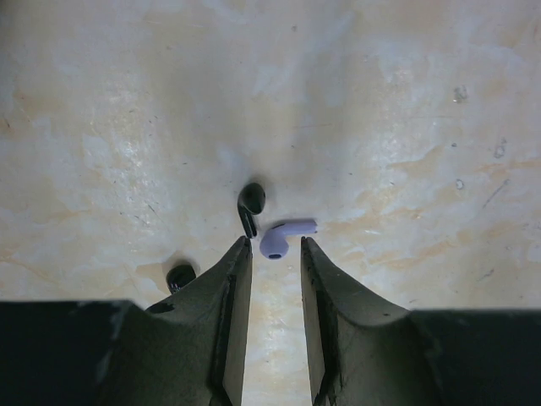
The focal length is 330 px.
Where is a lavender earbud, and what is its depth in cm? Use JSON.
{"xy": [273, 247], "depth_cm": 18.2}
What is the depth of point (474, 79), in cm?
15.0
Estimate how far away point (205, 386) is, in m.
0.065
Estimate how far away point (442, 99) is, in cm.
15.3
